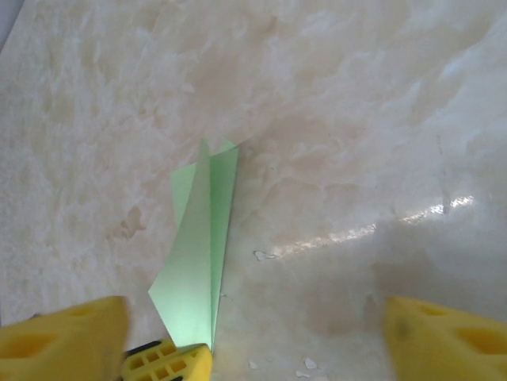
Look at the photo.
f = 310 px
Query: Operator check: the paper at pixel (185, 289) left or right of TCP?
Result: Left.
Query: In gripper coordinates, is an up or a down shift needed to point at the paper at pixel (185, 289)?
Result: Down.
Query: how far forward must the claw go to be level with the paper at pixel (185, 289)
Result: 0.105 m.
